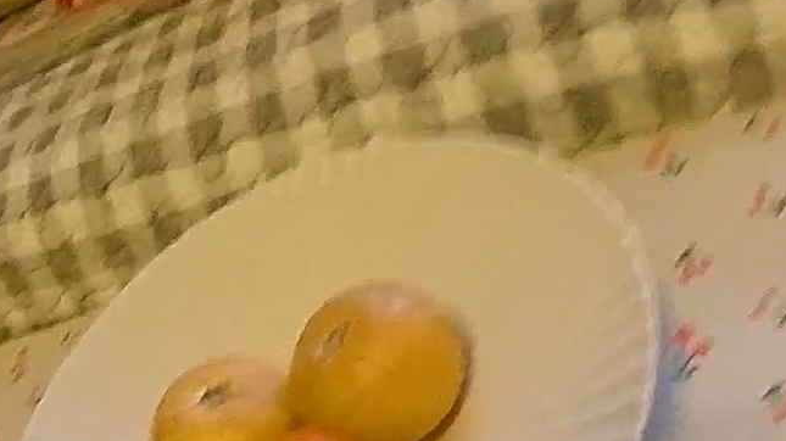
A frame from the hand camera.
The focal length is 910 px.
How far should the jaws open to grab the brownish fruit @ 379,372? Report lengths in cm.
4.9

Find the depth of the white plate @ 488,223. Report lengths in cm.
27.7

